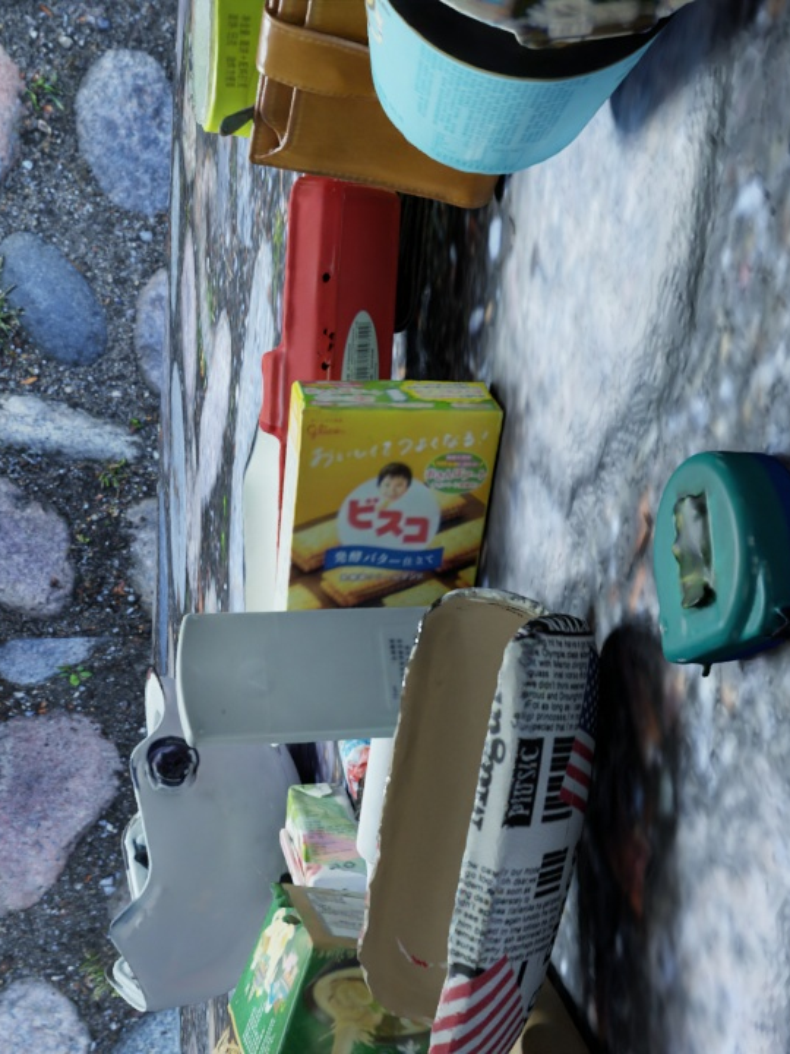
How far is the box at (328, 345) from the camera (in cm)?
67.5
